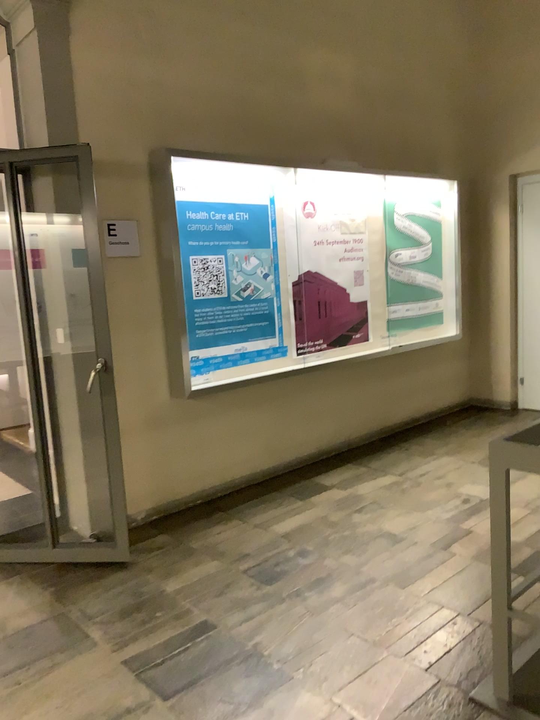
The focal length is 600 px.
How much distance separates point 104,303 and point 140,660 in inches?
65.2

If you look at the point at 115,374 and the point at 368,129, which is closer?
the point at 115,374

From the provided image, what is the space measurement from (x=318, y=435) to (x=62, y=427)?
6.49ft

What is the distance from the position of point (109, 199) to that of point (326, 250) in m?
1.76

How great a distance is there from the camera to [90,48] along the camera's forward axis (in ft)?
10.8

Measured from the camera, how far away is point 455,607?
2.54m

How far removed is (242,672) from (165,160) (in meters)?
2.77

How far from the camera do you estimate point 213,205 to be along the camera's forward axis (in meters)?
3.83

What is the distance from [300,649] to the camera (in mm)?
2324

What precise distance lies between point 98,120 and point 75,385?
149cm

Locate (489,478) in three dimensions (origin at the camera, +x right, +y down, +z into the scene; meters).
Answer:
(0.70, 0.40, 1.91)

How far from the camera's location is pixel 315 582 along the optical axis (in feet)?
9.28

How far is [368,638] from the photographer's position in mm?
2371

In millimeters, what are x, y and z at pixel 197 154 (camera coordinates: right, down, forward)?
(-452, -1242, 3764)

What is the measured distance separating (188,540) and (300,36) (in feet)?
11.6

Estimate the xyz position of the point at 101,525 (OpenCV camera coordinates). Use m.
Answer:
(-0.95, 0.98, 3.38)

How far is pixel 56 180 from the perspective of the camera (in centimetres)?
316

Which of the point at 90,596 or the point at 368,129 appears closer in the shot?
the point at 90,596

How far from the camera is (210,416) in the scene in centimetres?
399

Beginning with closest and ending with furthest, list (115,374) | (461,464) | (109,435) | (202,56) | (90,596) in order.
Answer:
(90,596), (109,435), (115,374), (202,56), (461,464)

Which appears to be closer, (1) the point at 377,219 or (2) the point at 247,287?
(2) the point at 247,287

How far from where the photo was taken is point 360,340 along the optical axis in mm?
4887

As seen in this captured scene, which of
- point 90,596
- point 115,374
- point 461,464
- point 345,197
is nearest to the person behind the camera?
point 90,596
